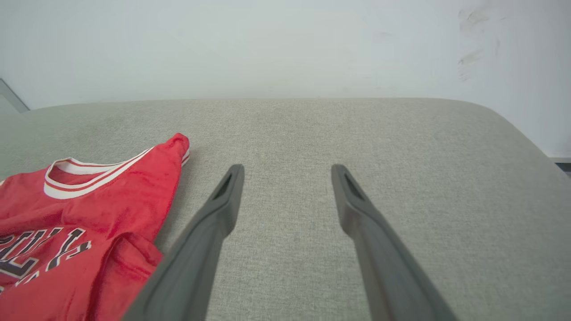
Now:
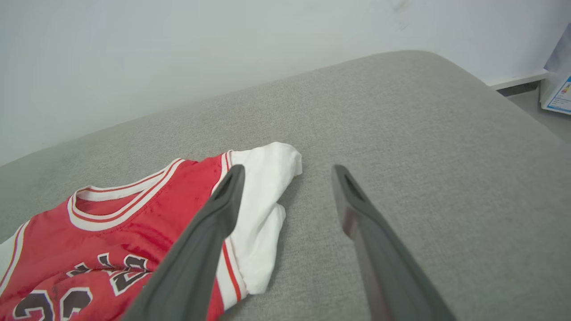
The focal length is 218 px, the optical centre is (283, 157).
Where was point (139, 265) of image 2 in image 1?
hidden
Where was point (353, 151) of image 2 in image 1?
[417, 192]
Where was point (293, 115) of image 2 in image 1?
[354, 139]
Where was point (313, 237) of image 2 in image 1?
hidden
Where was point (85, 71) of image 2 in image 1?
[146, 41]
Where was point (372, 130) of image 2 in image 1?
[437, 175]
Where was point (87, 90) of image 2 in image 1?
[142, 59]
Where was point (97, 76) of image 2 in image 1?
[157, 49]
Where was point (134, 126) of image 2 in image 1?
[185, 106]
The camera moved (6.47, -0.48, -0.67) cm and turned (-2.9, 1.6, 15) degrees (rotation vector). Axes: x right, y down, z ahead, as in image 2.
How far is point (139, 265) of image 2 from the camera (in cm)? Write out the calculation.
Same point in image 1: hidden, so can't triangulate
Depth by eye ~ 17.7 cm
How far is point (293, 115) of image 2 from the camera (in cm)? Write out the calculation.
Same point in image 1: (354, 139)
Lens distortion: small
Without the rotation = (354, 139) rotated by (2.9, -1.6, -15) degrees = (339, 111)
Shift in x = 339 - 293 = 46 px
Pixels from centre = 339 - 283 = 56 px
Depth = (focal length * move right - pixels from centre * move ahead) / shift = (218 * 6.47 - 56 * (-0.67)) / 46 = (1410.46 - (-37.52)) / 46 = 1447.98 / 46 = 31.5 cm
